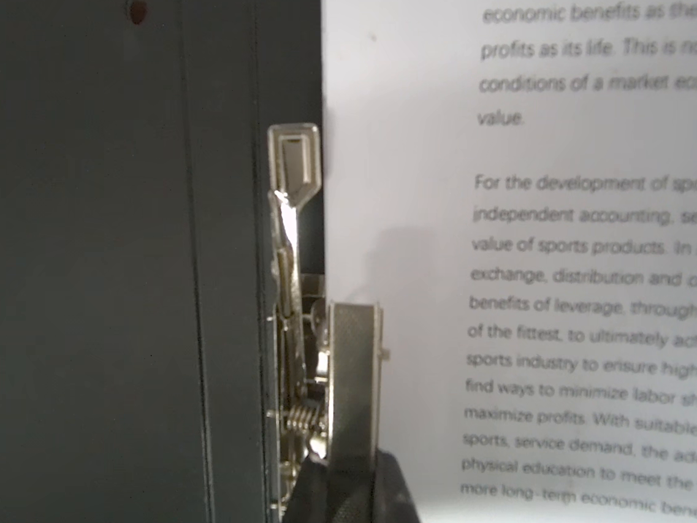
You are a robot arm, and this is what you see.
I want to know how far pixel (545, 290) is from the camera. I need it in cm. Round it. 10
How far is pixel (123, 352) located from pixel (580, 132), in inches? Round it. 6
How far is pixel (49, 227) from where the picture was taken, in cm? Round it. 13
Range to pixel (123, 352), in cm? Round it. 14
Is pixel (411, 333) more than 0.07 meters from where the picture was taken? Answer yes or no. Yes.
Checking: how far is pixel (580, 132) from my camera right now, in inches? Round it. 4
